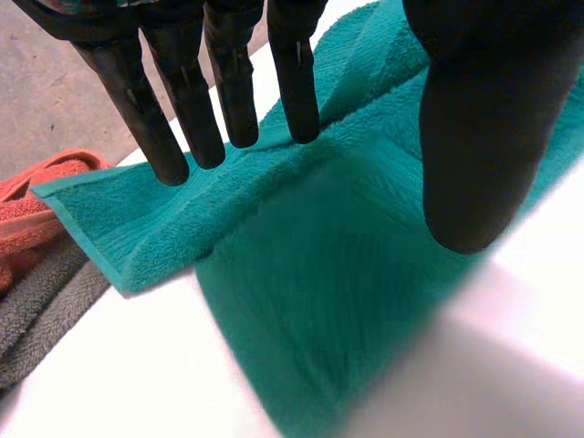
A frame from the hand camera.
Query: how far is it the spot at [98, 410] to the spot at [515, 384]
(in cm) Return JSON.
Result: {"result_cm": 16.9}
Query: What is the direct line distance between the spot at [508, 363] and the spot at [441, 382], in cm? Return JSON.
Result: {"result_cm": 1.8}
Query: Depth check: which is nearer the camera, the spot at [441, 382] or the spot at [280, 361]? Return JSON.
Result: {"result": "spot at [441, 382]"}
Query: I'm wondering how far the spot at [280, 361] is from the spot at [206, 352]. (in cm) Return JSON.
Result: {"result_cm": 4.0}
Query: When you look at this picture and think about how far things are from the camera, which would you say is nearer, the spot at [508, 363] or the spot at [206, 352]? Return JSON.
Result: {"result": "spot at [508, 363]"}
